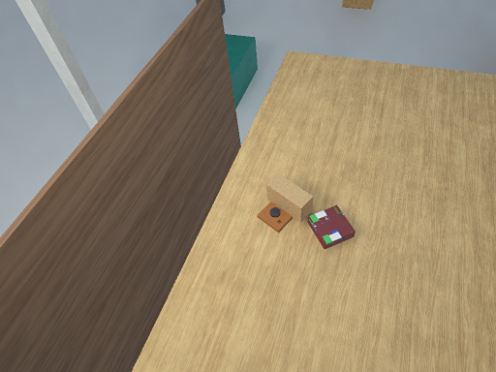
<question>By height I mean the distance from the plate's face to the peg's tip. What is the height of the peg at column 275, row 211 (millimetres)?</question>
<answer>7 mm</answer>
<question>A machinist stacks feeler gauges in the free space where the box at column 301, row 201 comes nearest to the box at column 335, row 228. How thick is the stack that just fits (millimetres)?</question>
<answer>14 mm</answer>
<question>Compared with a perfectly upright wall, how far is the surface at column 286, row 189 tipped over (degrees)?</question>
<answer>89 deg</answer>
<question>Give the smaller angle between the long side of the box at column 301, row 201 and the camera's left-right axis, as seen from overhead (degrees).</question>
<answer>44 deg</answer>
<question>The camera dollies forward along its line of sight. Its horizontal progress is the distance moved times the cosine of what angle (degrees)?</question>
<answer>52 deg</answer>
